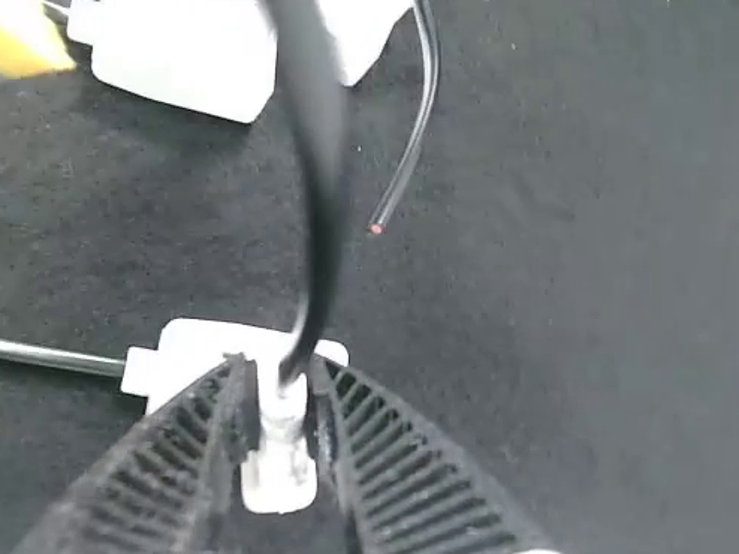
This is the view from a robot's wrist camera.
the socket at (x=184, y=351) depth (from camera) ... 168 millimeters
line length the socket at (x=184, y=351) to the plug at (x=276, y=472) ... 50 millimeters
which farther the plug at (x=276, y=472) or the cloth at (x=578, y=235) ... the cloth
